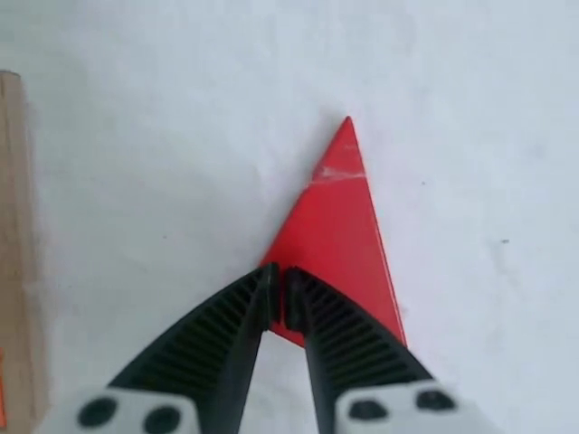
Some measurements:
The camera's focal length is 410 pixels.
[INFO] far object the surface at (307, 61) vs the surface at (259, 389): the surface at (259, 389)
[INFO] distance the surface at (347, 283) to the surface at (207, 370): 6 cm
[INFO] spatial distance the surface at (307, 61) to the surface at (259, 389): 11 cm
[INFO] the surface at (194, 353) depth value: 9 cm
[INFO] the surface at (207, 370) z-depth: 9 cm
